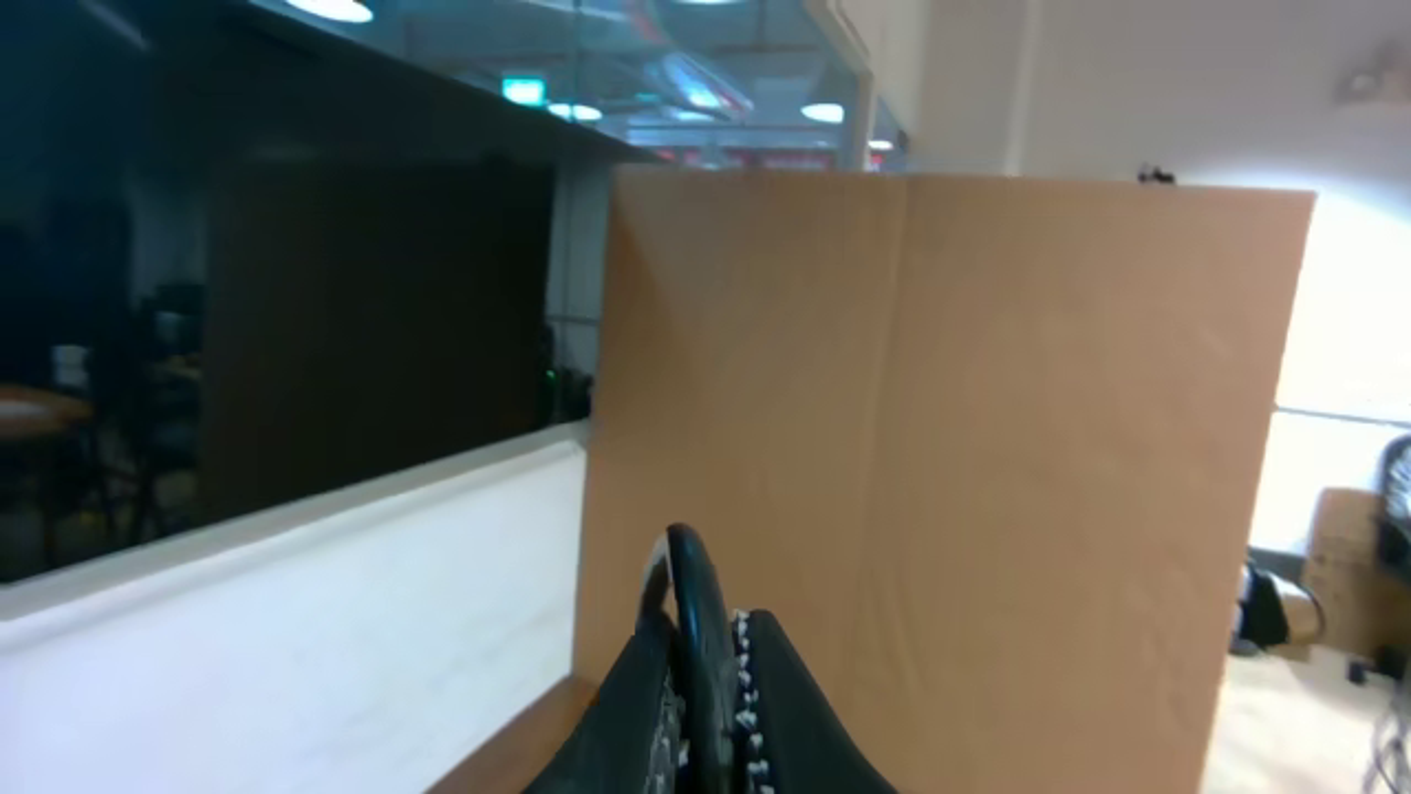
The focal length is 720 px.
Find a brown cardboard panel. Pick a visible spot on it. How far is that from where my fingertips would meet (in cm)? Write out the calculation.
Where the fingertips would meet: at (703, 651), depth ~ 9.5 cm
Brown cardboard panel: at (946, 417), depth ~ 87.0 cm
Ahead = object depth - fingertip depth = 87.0 - 9.5 = 77.5 cm
Right of the fingertips ~ 28.8 cm
Down from the fingertips ~ -0.9 cm
Total distance = sqrt(ahead**2 + right**2 + down**2) = sqrt(77.5**2 + 28.8**2 + (-0.9)**2) = 82.7 cm
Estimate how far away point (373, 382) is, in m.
0.768
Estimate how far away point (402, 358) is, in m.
0.803
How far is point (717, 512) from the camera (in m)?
0.996
